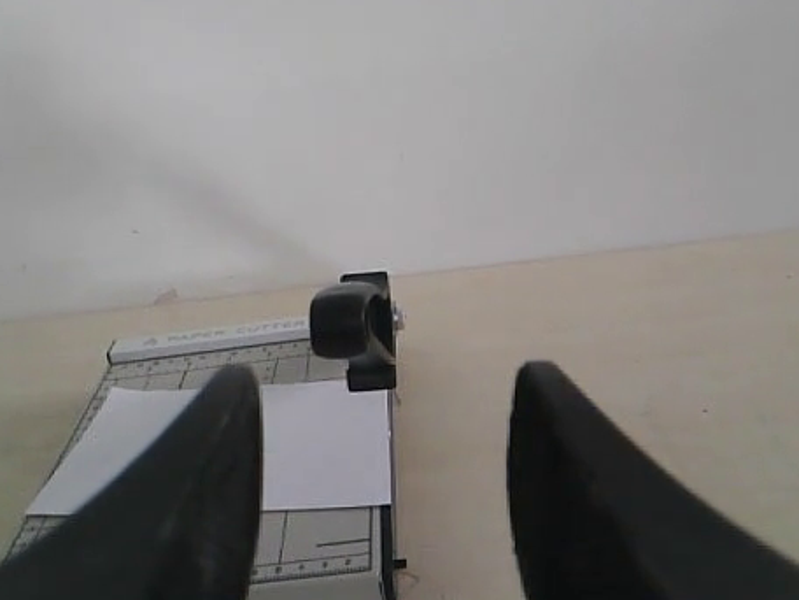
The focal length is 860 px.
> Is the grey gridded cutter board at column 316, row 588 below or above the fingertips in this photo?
below
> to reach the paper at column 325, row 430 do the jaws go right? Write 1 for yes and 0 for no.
0
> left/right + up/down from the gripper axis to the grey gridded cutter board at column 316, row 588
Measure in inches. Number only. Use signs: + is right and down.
-1.1, 8.4
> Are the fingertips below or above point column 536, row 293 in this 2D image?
below
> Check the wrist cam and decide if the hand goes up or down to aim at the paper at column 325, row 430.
down
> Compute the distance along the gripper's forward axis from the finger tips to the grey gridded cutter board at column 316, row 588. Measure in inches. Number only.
7.3
